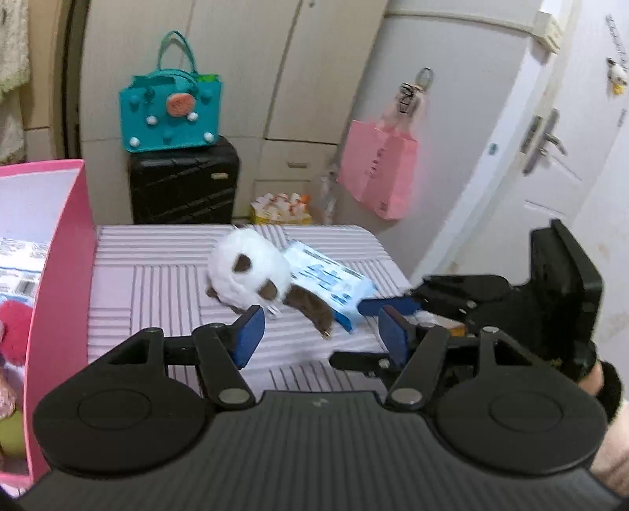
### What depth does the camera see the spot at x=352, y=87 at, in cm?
around 107 centimetres

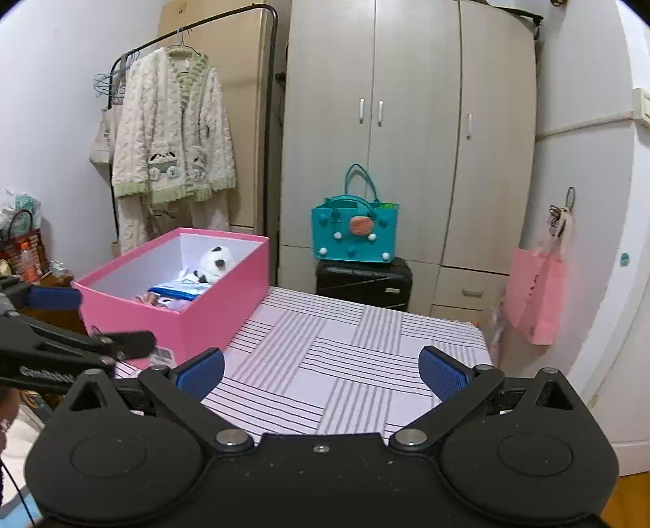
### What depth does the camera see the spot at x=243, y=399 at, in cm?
around 33 centimetres

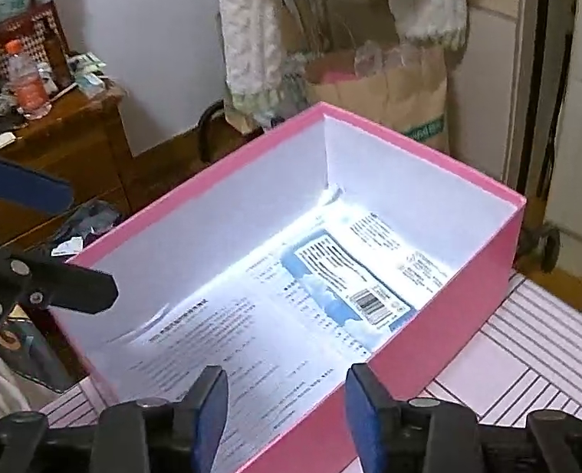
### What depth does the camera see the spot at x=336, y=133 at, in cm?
around 50 centimetres

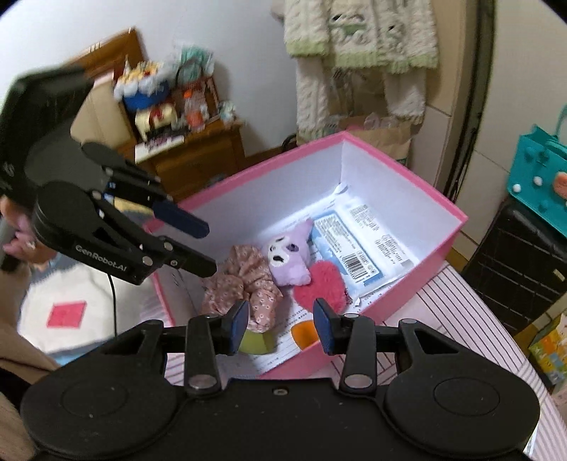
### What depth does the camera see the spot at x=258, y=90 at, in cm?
around 126 centimetres

